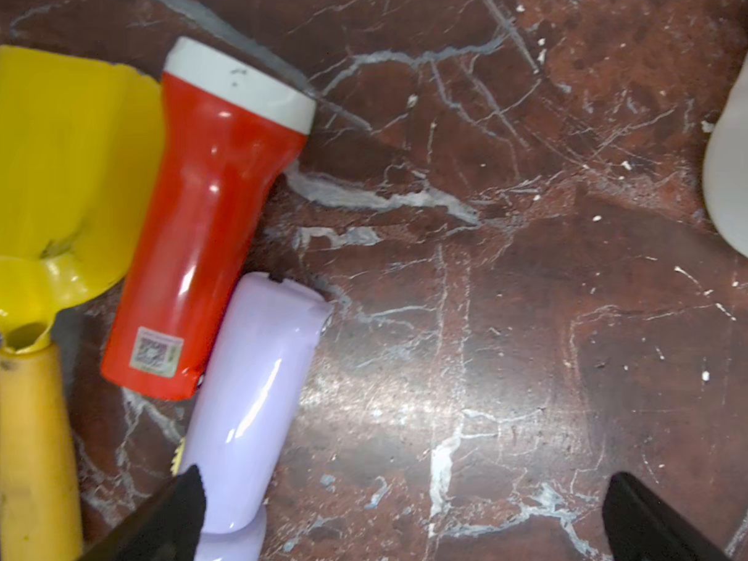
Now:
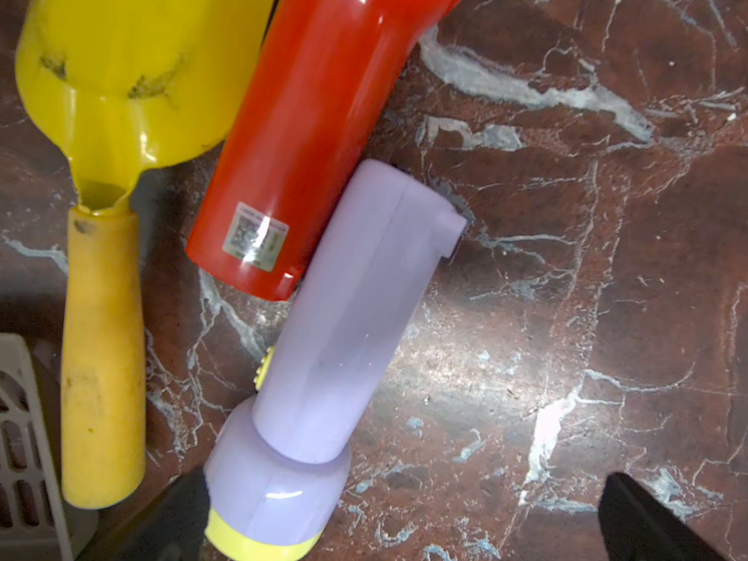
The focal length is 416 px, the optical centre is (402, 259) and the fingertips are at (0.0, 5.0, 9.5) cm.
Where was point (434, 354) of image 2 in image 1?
[334, 418]
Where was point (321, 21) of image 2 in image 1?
[187, 189]
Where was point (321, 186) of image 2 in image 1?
[207, 304]
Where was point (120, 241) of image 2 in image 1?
[42, 369]
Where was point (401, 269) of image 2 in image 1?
[276, 359]
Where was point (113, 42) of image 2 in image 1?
[25, 217]
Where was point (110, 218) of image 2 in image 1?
[32, 354]
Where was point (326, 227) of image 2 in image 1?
[217, 334]
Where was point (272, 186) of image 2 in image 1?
[165, 311]
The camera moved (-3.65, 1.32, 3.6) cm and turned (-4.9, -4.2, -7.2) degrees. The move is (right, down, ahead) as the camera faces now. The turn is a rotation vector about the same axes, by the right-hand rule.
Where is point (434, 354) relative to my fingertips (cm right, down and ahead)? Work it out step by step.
In image 1: (334, 418)
Lens distortion: small
Corrected for the turn = (334, 418) rotated by (4.9, 4.2, 7.2) degrees = (350, 370)
Disparity in x = 350 - 434 = -84 px
Pixels from centre = 350 - 402 = -52 px
Depth = (focal length × move right - pixels from centre × move ahead) / disparity = (416 × (-3.65) - (-52) × 3.6) / (-84) = (-1518.4 - (-187.2)) / (-84) = -1331.2 / (-84) = 15.8 cm
Right of the camera ≈ 1.2 cm
Down from the camera ≈ 3.4 cm
From the fingertips = (right, down, depth) - fingertips = (1.2, 3.4, 15.8) - (0.0, 5.0, 9.5) = (1.2, -1.6, 6.3) cm
Between the fingers? no
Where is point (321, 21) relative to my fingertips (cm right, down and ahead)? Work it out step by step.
In image 1: (187, 189)
Lens distortion: small, but non-square pixels can throw off triangulation
Depth ≈ 10.3 cm
Right of the camera ≈ -2.0 cm
Down from the camera ≈ -5.5 cm
From the fingertips = (right, down, depth) - fingertips = (-2.0, -5.5, 10.3) - (0.0, 5.0, 9.5) = (-2.0, -10.5, 0.8) cm
Between the fingers? no
